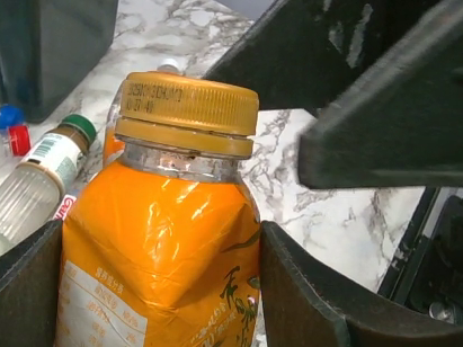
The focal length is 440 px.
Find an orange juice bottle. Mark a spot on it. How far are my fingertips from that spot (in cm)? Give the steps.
Where the fingertips would meet: pixel (162, 232), depth: about 14.9 cm
Orange juice bottle: pixel (160, 284), depth: about 10.2 cm
Ahead = object depth - fingertip depth = 10.2 - 14.9 = -4.7 cm
Right of the fingertips: about 0.2 cm
Down from the fingertips: about 0.6 cm
Total distance = sqrt(ahead^2 + right^2 + down^2) = sqrt((-4.7)^2 + 0.2^2 + 0.6^2) = 4.7 cm
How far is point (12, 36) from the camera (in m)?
0.413
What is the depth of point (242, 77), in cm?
16.5
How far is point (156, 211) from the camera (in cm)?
11.0
